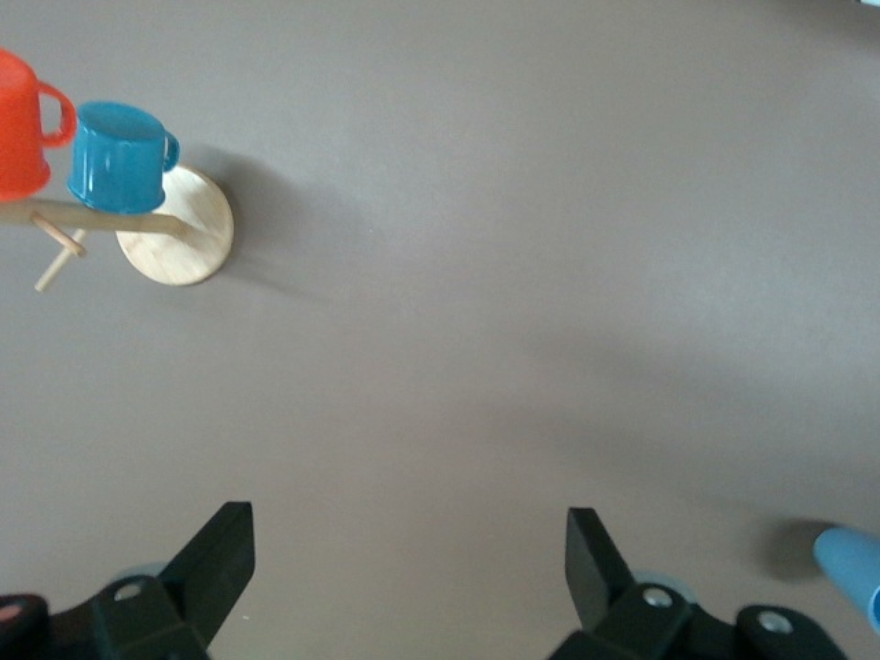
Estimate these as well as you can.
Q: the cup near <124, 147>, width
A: 3.3 inches
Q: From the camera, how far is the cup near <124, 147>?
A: 16.9 inches
